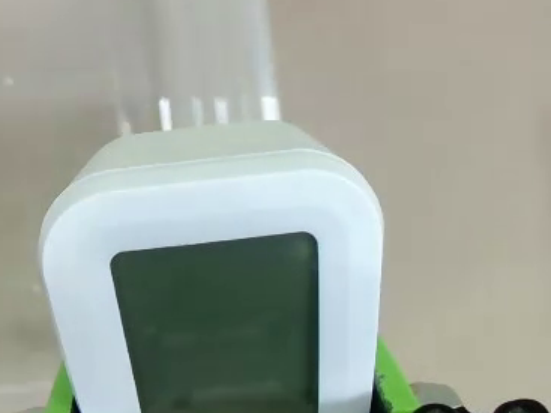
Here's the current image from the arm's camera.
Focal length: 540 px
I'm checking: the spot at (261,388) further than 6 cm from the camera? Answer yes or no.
yes
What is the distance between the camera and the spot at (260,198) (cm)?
9.9 cm
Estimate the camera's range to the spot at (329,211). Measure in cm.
10.2 cm
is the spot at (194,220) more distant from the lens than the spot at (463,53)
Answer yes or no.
no
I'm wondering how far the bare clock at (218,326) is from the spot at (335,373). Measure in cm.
2.9 cm
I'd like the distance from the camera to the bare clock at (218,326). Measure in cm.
10.7 cm
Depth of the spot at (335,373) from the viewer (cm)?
11.6 cm
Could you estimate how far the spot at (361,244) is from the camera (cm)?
10.6 cm
